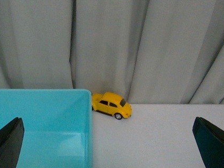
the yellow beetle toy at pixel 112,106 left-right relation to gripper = right
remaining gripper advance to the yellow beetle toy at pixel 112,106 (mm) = 283
